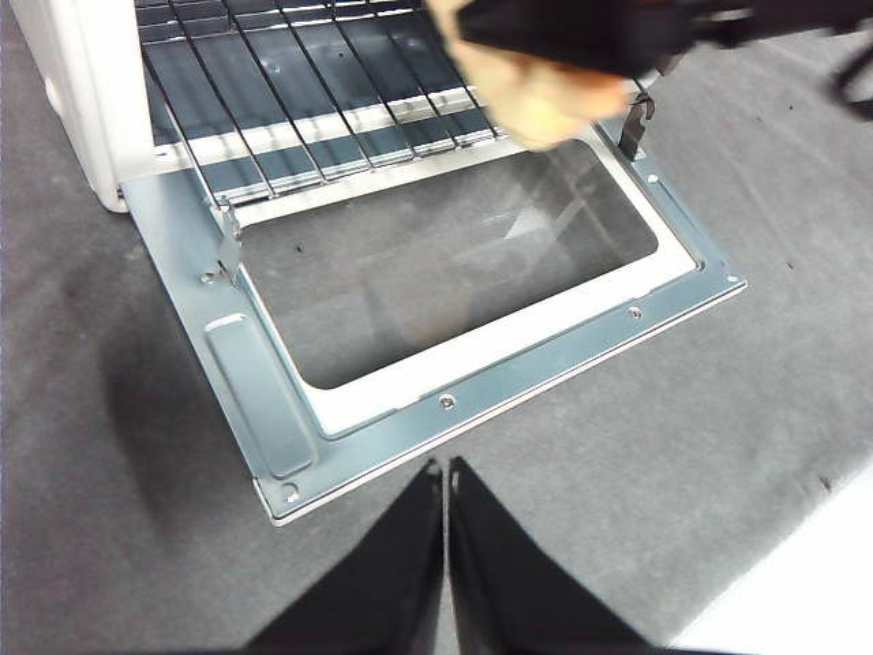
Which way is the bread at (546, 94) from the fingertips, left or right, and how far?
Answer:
right by 4 centimetres
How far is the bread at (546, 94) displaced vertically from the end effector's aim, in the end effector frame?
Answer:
up by 7 centimetres
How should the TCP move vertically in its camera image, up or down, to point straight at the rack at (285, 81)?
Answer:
up
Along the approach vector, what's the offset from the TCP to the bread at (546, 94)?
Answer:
14 centimetres
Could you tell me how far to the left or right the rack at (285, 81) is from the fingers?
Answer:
left by 9 centimetres
